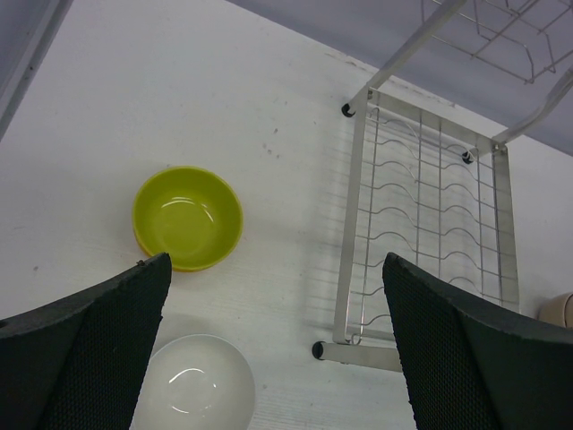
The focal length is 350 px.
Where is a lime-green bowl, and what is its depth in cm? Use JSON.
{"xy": [188, 214], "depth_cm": 40.6}
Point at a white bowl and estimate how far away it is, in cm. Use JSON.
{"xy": [198, 387], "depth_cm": 38.9}
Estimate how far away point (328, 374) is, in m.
0.448
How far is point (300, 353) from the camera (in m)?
0.442
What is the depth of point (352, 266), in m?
0.420
